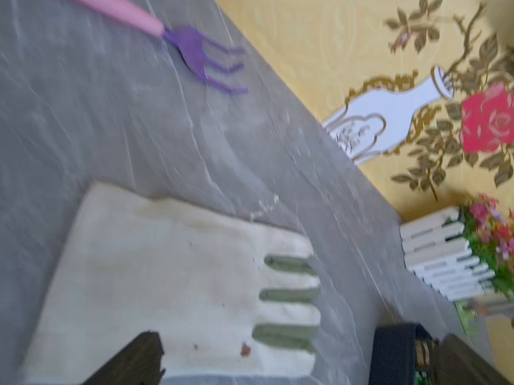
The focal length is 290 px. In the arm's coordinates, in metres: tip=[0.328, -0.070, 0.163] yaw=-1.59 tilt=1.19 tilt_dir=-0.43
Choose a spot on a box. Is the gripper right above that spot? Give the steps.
Box: at (390, 382)
Spot straight below the gripper: (121, 362)
Gap right in the picture ~ 0.303 m
Gap up in the picture ~ -0.015 m
Picture right, in the arm's axes = (cos(yaw), sin(yaw)) = (cos(-1.59), sin(-1.59)) = (-0.019, -1.000)
Picture up, in the arm's axes = (-sin(yaw), cos(yaw)) = (1.000, -0.019)
Move = gap right * picture right + gap up * picture up = 0.303 * (-0.019, -1.000) + (-0.015) * (1.000, -0.019) = (-0.021, -0.303) m
New position = tip + move = (0.328, -0.070) + (-0.021, -0.303) = (0.307, -0.373) m
Length of the move = sqrt((-0.021)**2 + (-0.303)**2) = 0.304 m
Lined up (within 0.02 m)? 0.304 >= 0.02, so no
